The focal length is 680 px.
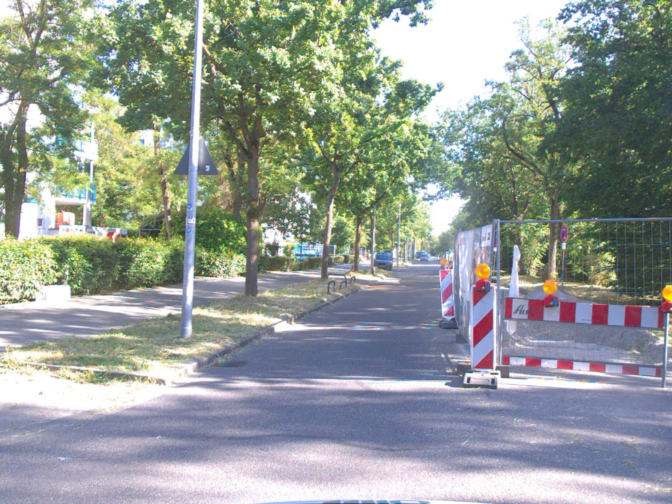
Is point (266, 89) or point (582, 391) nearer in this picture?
point (582, 391)

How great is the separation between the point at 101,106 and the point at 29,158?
3.27m

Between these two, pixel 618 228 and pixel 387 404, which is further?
pixel 618 228

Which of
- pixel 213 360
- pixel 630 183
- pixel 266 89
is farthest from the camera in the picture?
pixel 630 183

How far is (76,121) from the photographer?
1011 inches

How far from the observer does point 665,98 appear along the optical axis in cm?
1508

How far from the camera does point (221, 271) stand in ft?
105

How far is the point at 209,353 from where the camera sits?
34.0 ft

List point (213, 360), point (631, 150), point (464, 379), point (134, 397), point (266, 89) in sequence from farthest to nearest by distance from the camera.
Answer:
point (631, 150) > point (266, 89) > point (213, 360) > point (464, 379) > point (134, 397)

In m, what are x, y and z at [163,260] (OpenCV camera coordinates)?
(-6.07, 0.28, 23.94)

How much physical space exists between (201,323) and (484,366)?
22.9 ft

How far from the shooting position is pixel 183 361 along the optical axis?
957 centimetres

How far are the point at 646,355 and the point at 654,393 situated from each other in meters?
3.33

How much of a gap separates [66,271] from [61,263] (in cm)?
27

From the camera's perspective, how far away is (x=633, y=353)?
1158 cm

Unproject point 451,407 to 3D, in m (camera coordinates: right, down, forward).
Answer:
(1.20, 1.53, 7.02)

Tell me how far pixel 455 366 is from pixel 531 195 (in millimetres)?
37779

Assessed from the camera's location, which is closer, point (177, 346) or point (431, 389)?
point (431, 389)

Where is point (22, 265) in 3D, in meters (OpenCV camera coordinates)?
(-7.28, 0.30, 15.80)

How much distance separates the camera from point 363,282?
3666 cm

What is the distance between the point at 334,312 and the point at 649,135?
30.3 ft

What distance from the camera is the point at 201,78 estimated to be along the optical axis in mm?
11643

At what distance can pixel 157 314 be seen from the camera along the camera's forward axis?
15.8 metres
